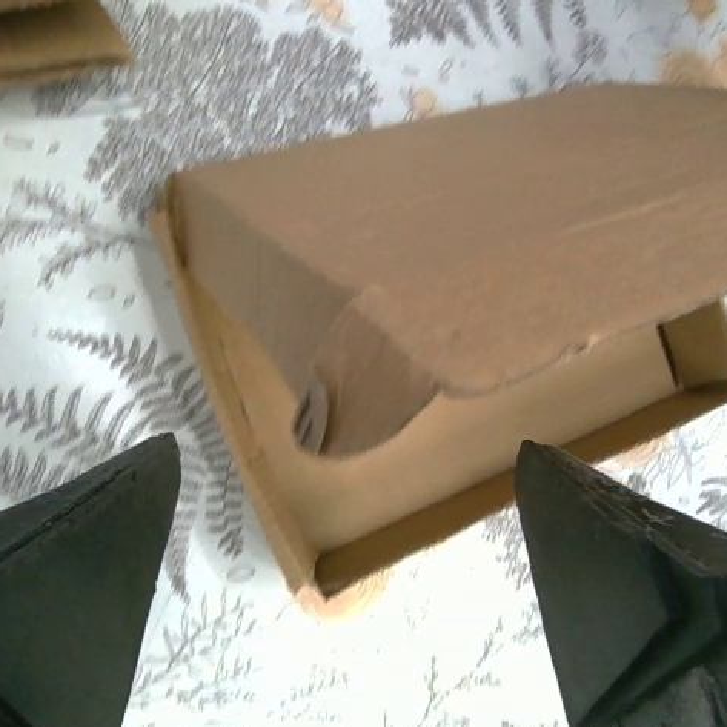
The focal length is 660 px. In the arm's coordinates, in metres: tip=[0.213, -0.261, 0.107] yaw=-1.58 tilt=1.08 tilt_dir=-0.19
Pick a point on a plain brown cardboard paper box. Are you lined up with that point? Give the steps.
Plain brown cardboard paper box: pixel (454, 275)
Spot straight below the gripper: (265, 471)
Error right in the image ≈ 0.005 m
Error up in the image ≈ 0.029 m
Image right, in the arm's axes = (cos(yaw), sin(yaw)) = (cos(-1.58), sin(-1.58)) = (-0.009, -1.000)
Image up, in the arm's axes = (-sin(yaw), cos(yaw)) = (1.000, -0.009)
Move = error right * image right + error up * image up = 0.005 * (-0.009, -1.000) + 0.029 * (1.000, -0.009) = (0.029, -0.005) m
Target = tip + move = (0.213, -0.261) + (0.029, -0.005) = (0.242, -0.266) m
Distance to move = sqrt(0.029^2 + (-0.005)^2) = 0.029 m
Lined up (within 0.02 m)? 0.029 >= 0.02, so no
